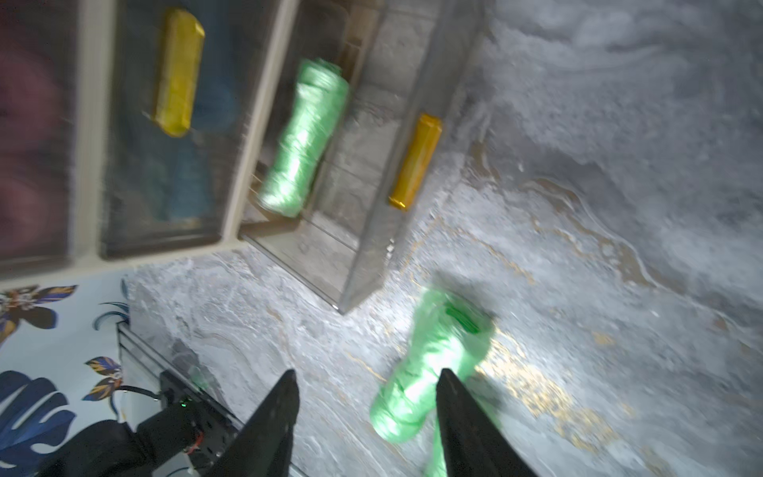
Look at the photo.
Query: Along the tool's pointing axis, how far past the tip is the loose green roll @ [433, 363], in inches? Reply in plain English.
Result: The forward distance from the fingertips along the gripper's pointing direction to the loose green roll @ [433, 363] is 2.4 inches.
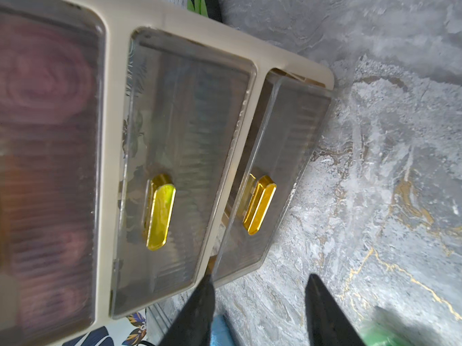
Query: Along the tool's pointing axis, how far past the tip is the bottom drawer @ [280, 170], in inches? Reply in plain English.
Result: The forward distance from the fingertips along the gripper's pointing direction to the bottom drawer @ [280, 170] is 3.9 inches.
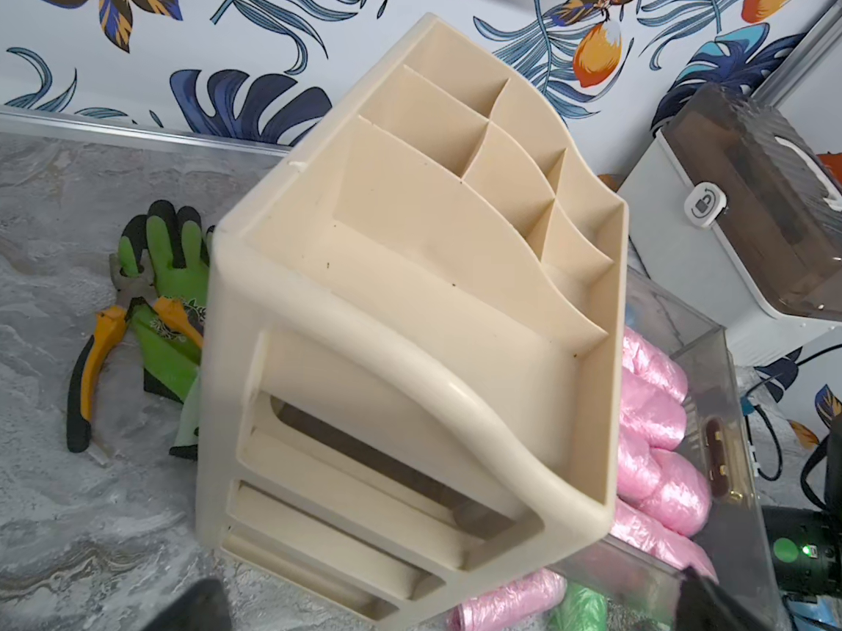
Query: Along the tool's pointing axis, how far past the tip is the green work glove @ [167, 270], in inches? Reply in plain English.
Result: The forward distance from the fingertips along the gripper's pointing direction to the green work glove @ [167, 270] is 13.1 inches.
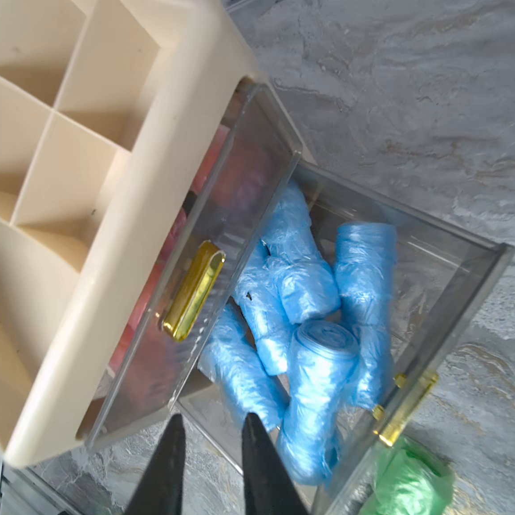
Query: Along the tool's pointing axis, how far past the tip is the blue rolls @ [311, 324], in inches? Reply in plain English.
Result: The forward distance from the fingertips along the gripper's pointing direction to the blue rolls @ [311, 324] is 3.6 inches.
